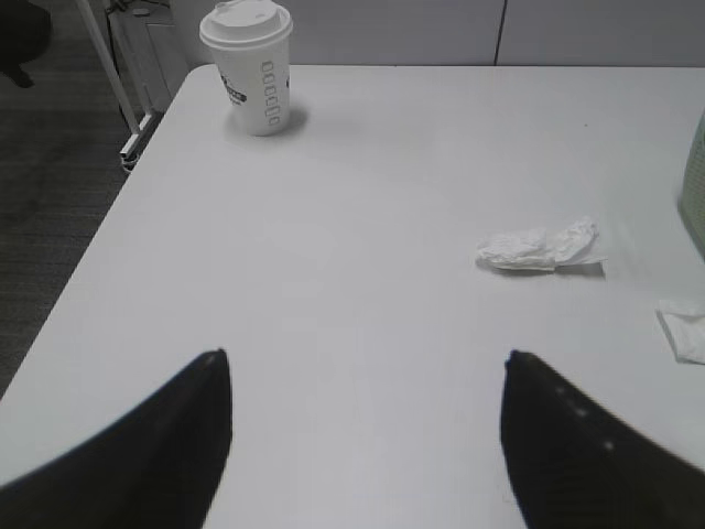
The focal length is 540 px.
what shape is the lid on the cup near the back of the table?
round
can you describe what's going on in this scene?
a gripper with two dark fingers is hovering over a mostly empty white table. there's a lidded paper cup near the back left, a crumpled white tissue toward the right, and another white piece plus a greenish object cut off at the right edge. a dark floor shows on the left.
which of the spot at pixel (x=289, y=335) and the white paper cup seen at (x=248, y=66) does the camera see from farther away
white paper cup seen at (x=248, y=66)
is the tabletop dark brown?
no, it's white
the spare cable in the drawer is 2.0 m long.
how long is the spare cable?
2.0 m
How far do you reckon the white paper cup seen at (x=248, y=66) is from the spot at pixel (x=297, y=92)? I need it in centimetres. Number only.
13.4
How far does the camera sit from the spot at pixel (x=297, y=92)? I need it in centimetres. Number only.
64.7
